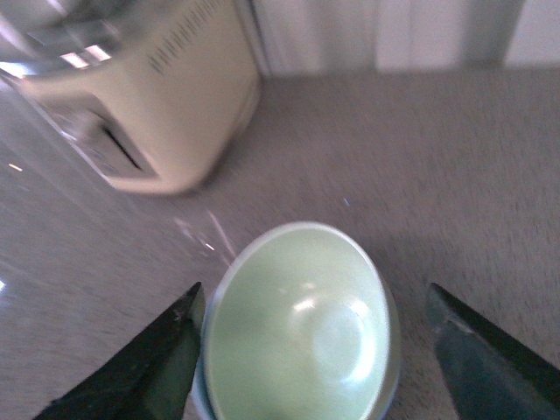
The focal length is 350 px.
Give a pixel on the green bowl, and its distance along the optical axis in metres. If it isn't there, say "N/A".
302,336, 0.245 meters
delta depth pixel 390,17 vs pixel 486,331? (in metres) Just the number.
0.322
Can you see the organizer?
no
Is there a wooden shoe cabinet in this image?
no
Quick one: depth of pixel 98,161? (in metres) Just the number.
0.369
